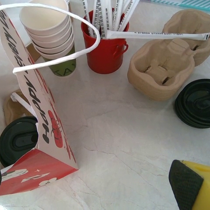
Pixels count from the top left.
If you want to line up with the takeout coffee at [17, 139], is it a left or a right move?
Left.

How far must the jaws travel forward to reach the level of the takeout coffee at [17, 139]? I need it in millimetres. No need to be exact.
Roughly 142 mm.

